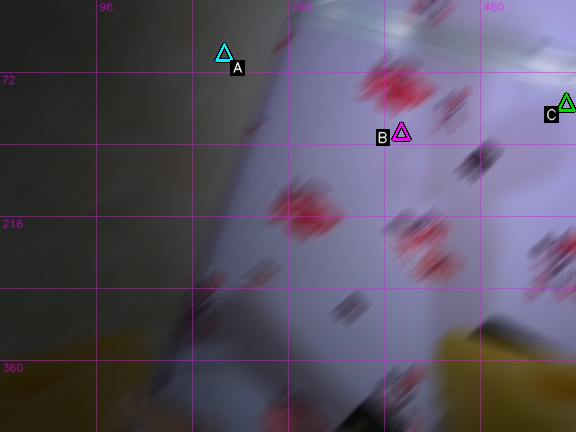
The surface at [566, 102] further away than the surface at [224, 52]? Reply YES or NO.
YES
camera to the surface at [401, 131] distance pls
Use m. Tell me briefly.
Approximately 0.624 meters.
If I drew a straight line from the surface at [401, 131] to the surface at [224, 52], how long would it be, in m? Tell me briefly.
approx 0.347 meters
